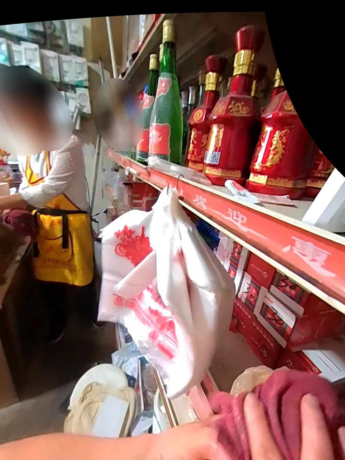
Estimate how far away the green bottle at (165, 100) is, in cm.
43.9
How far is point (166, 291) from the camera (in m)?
0.28
